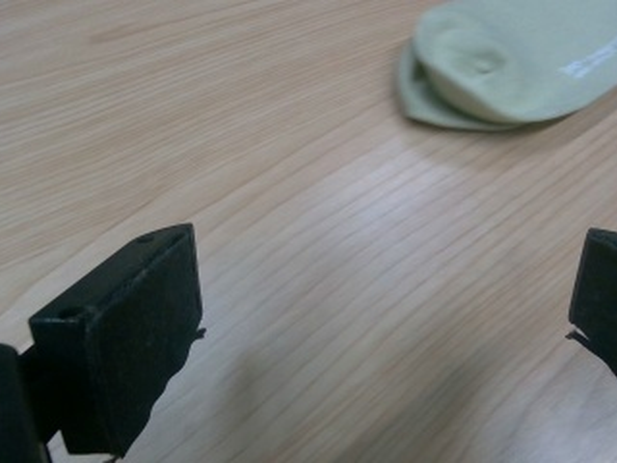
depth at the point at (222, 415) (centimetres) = 11.2
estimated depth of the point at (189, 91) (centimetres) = 17.5
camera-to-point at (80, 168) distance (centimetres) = 15.5
